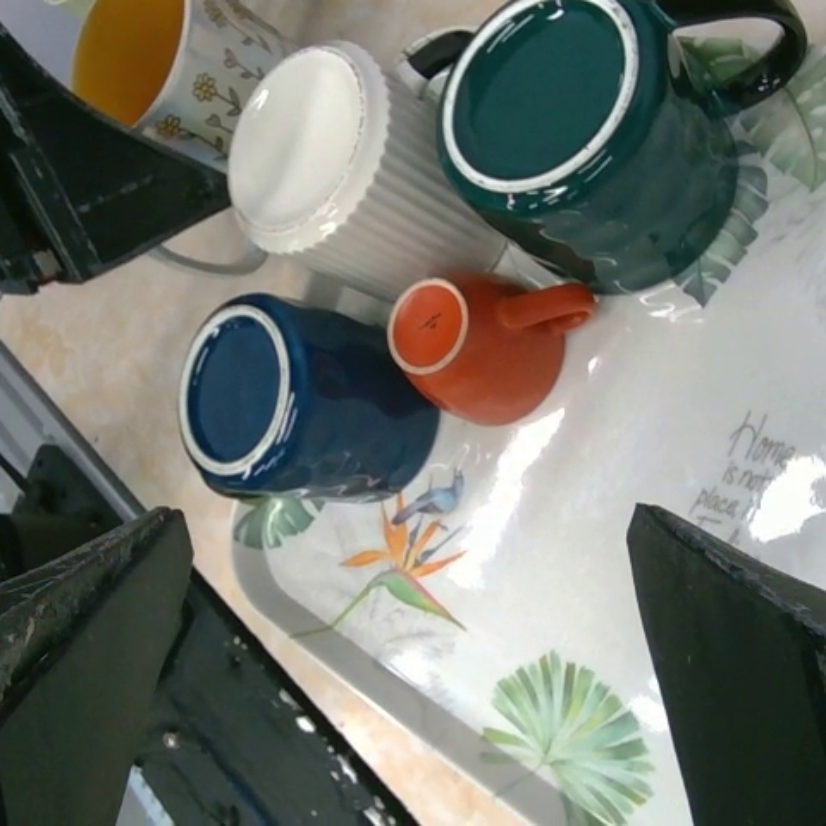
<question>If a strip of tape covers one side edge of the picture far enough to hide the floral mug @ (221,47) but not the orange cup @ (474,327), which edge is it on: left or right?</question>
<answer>left</answer>
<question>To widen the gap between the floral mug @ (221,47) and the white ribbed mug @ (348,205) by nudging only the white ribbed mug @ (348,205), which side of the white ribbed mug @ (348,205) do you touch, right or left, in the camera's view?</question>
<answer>left</answer>
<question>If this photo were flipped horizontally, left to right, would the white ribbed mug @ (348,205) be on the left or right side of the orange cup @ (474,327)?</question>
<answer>right</answer>
